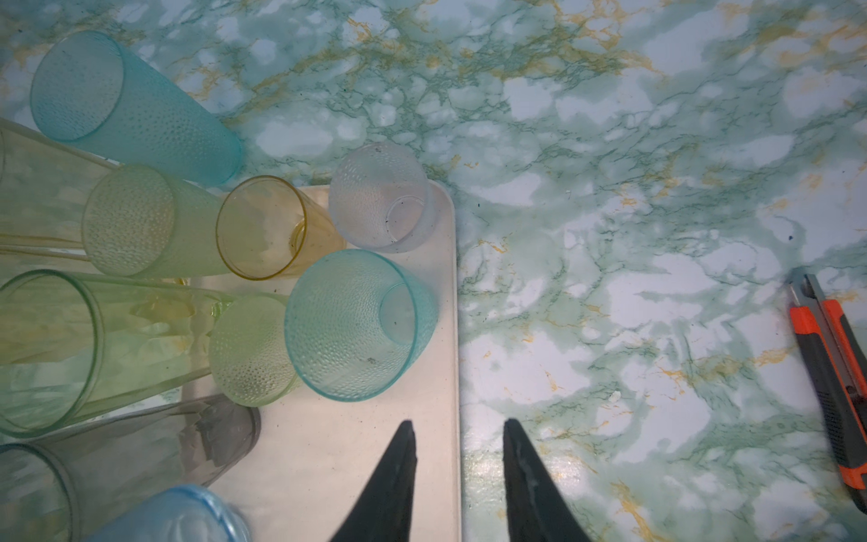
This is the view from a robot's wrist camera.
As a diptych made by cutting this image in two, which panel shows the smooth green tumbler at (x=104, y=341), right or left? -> left
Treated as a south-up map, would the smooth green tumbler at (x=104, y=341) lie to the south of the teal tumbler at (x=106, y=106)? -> no
